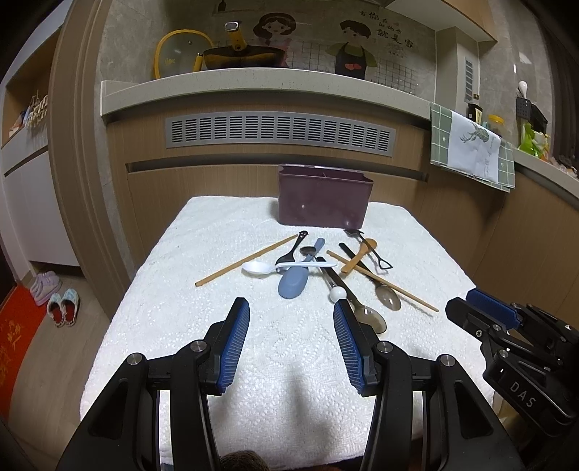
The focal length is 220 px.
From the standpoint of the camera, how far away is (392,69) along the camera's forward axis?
2.647ft

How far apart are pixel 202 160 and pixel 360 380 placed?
0.568m

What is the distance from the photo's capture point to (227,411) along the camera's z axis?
0.151m

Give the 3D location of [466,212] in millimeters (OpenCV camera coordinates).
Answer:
(667, -124, 641)

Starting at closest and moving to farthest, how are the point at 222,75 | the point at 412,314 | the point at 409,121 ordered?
the point at 412,314
the point at 222,75
the point at 409,121

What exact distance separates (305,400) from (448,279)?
1.072 ft

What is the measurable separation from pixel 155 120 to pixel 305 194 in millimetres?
432

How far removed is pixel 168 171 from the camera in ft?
1.645

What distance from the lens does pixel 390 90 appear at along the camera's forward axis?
16.26 inches

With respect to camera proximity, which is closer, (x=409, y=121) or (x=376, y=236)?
(x=376, y=236)

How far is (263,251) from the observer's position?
363 mm

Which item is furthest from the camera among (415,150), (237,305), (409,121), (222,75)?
(415,150)

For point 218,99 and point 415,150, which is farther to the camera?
point 415,150

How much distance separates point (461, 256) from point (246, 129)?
3.106ft

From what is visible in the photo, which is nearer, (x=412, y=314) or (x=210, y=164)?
(x=412, y=314)

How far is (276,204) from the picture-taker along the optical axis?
0.537 meters

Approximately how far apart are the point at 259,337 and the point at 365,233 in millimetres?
320

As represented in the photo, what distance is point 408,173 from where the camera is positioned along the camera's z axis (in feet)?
1.857

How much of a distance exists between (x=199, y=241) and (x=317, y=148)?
0.353 metres

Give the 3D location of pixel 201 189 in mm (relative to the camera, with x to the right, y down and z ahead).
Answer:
(-234, -146, 540)

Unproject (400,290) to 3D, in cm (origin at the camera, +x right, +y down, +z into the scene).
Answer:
(15.9, 6.5, 28.9)

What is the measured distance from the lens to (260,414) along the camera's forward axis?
0.153m

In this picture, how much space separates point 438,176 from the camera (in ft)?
1.866
